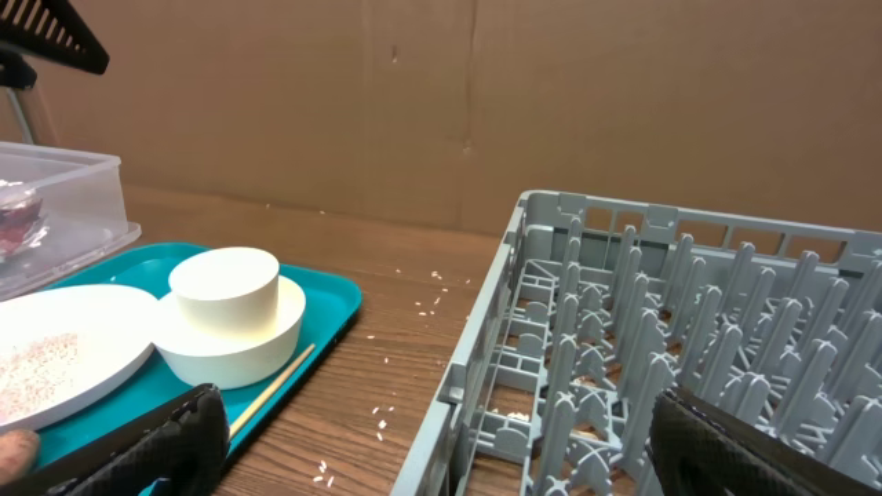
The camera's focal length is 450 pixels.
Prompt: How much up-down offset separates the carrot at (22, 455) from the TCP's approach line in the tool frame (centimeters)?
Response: Down by 15.2 centimeters

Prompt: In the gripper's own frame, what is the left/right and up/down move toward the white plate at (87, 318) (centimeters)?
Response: Left by 32.3 centimeters, down by 15.8 centimeters

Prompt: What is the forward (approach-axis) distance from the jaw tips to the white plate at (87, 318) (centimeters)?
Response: 26.8 centimeters

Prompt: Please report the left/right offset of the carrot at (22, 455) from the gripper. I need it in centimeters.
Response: Left by 24.7 centimeters

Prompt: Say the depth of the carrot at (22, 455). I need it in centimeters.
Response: 26.4 centimeters

